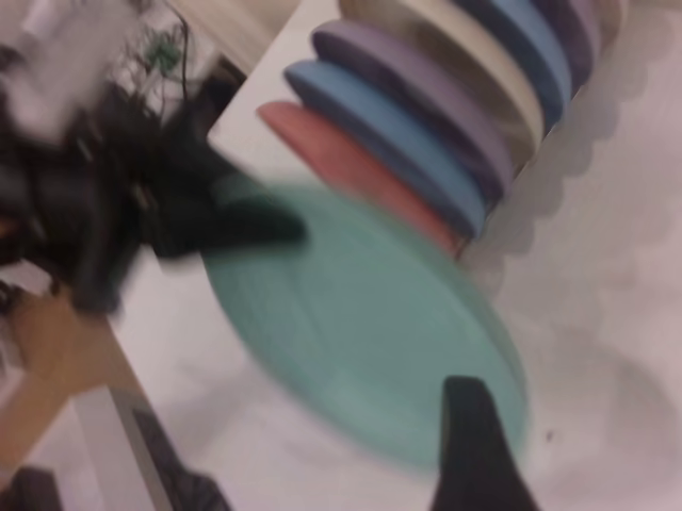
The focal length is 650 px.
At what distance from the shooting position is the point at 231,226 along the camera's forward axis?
318mm

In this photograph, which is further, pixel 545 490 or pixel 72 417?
pixel 72 417

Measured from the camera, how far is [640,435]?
0.402 m

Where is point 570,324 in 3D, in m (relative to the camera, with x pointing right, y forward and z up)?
(0.166, 0.461, -0.045)

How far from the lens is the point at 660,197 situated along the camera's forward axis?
45.5 cm

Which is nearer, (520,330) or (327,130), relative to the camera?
(327,130)

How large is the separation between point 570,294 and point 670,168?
0.111 meters

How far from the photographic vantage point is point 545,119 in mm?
460

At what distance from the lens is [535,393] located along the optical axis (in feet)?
1.499

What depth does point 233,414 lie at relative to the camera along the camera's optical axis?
25.72 inches

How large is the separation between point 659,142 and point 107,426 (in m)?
1.073

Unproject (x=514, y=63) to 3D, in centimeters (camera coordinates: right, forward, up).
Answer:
(11.3, 41.3, 12.5)

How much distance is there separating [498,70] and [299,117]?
0.127m

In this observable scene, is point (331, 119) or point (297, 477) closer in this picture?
point (331, 119)

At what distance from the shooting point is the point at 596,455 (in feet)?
1.361

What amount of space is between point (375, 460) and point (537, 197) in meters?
0.248

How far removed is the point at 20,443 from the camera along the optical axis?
2381 mm
